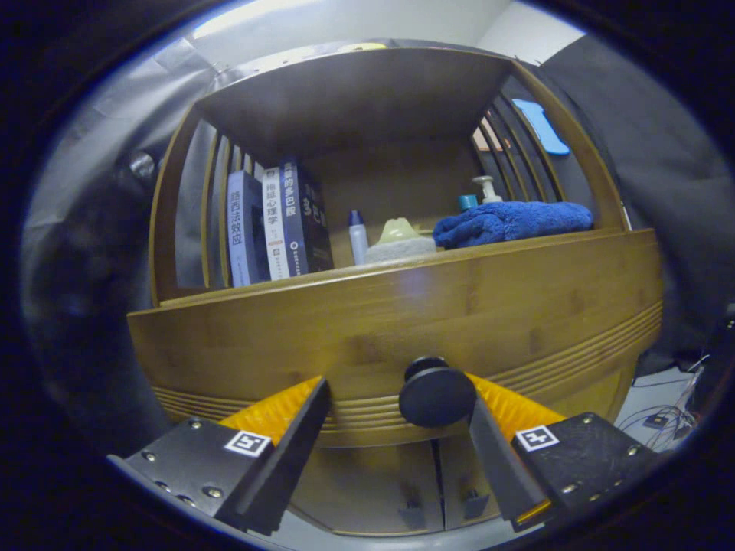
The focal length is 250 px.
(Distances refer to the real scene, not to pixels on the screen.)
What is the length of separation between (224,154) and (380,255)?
16.24 inches

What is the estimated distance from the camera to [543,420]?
0.225 feet

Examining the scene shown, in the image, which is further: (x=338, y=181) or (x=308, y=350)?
(x=338, y=181)

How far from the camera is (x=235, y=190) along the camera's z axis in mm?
379

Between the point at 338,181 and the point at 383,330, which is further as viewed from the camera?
the point at 338,181

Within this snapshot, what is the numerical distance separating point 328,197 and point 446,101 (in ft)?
1.226

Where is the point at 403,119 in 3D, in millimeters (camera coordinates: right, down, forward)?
(68, -403, 452)

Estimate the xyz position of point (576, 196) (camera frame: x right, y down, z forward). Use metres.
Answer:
(0.644, -0.302, 0.546)

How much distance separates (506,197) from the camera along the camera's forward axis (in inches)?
17.47

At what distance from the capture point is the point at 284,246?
1.309 ft

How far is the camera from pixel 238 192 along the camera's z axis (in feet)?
1.244

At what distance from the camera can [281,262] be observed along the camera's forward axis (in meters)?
0.398

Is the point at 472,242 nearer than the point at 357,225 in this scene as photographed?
Yes

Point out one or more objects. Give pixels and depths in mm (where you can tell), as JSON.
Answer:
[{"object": "closed wooden drawer", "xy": [403, 325]}, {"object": "countertop", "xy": [387, 269]}, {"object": "small bottle", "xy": [358, 237], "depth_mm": 451}, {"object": "round black knob", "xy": [437, 396]}, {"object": "folded blue towel", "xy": [514, 222], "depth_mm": 205}]

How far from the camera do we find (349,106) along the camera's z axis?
38.8 centimetres

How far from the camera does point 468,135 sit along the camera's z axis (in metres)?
0.518

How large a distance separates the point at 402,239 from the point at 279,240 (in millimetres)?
242

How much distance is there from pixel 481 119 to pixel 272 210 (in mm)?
520
